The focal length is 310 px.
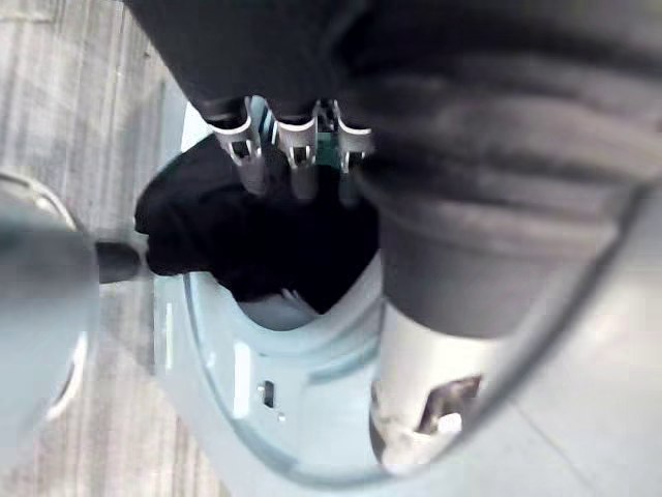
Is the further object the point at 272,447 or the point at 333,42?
the point at 272,447

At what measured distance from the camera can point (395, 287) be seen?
8.2 cm

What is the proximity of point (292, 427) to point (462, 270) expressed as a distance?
0.670 ft

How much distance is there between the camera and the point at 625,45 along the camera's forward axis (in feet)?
0.163

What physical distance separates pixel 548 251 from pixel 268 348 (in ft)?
0.701

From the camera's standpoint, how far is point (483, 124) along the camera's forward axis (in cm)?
6.0

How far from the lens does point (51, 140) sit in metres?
0.458

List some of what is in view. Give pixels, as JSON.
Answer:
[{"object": "dark garment", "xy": [243, 243]}]

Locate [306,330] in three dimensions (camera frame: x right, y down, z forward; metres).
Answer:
(-0.022, 0.050, 0.210)

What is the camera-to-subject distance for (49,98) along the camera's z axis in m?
0.459

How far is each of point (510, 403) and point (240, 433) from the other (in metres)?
0.242

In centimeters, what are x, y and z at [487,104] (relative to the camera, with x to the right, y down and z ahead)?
(2.8, -2.9, 5.9)

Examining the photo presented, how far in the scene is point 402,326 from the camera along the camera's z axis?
8.5cm

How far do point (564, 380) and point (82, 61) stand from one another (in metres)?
0.701

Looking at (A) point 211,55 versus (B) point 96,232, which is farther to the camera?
(B) point 96,232

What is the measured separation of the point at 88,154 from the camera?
18.96 inches

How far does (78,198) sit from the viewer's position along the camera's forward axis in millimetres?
472
